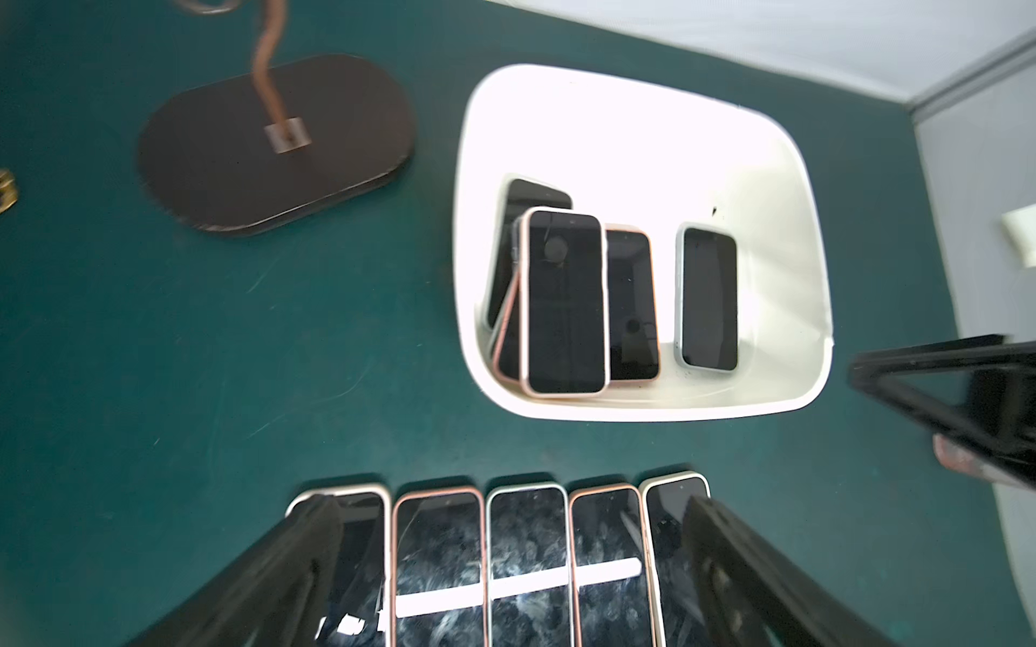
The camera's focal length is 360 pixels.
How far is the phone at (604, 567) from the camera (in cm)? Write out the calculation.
Physical size ~ 7.0 cm
Opposite edges: (573, 570), (646, 564)
Size in pixels = sqrt((646 - 573)**2 + (570 - 564)**2) = 73 px
Depth = focal length * physical size / size in pixels = 360 * 7.0 / 73 = 34.5 cm
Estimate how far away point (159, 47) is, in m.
0.311
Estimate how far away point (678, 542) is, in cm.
7.8
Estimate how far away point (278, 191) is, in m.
0.293
